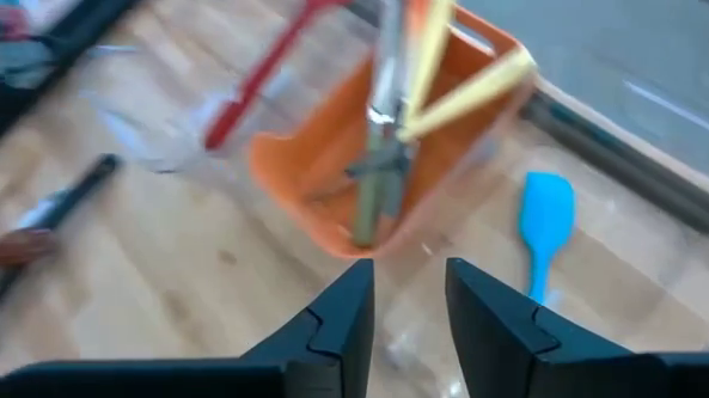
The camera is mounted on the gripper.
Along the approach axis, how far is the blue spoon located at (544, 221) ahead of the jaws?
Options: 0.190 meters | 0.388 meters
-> 0.190 meters
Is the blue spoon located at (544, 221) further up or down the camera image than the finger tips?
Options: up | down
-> up
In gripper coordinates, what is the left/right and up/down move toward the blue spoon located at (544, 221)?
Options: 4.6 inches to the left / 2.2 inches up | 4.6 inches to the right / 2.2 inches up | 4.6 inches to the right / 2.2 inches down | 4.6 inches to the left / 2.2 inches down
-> 4.6 inches to the right / 2.2 inches down
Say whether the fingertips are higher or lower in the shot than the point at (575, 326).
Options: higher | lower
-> higher
